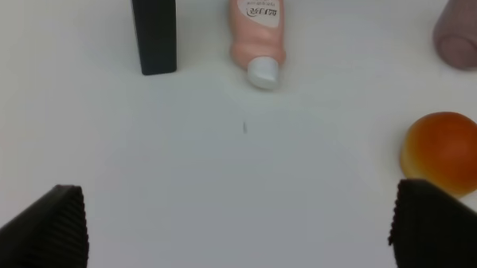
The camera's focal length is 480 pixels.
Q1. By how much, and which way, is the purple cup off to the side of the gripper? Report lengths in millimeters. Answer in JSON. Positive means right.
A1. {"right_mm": 212}

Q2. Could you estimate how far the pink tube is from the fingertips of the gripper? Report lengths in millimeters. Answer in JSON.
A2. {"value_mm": 331}

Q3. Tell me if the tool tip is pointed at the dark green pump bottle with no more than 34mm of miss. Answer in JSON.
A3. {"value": false}

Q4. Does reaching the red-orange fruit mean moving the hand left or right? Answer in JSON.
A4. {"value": "right"}

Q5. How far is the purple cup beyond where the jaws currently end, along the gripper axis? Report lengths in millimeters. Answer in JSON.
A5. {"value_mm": 333}

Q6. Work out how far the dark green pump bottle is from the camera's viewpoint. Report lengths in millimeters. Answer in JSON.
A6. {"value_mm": 375}

